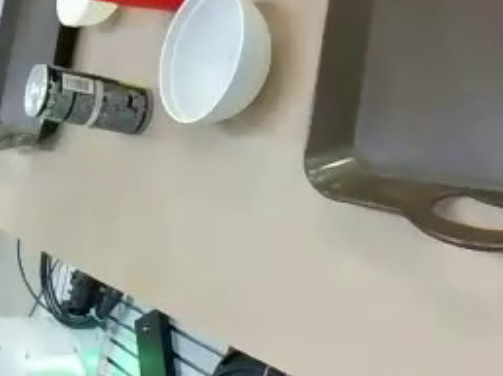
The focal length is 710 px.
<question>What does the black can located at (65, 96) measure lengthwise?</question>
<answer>About 12.1 centimetres.</answer>
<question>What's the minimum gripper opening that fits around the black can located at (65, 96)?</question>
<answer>Just about 4.8 centimetres.</answer>
